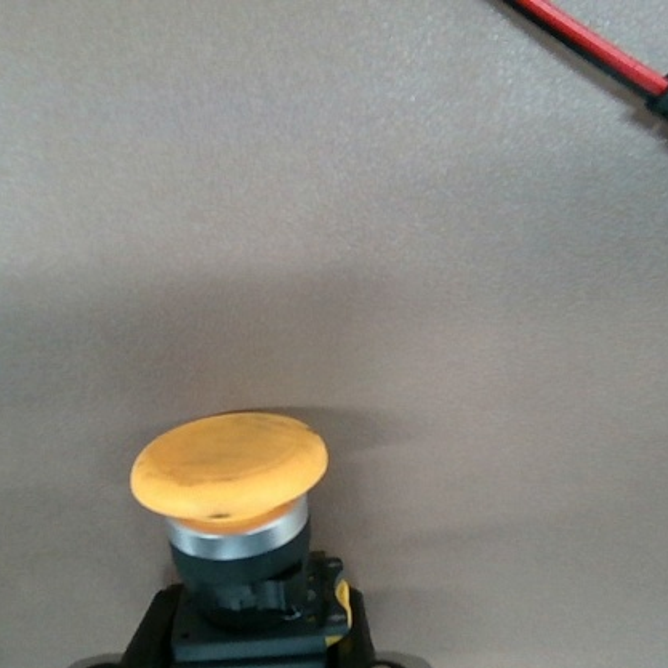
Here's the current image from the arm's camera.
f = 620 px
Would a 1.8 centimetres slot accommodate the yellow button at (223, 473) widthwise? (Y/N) N
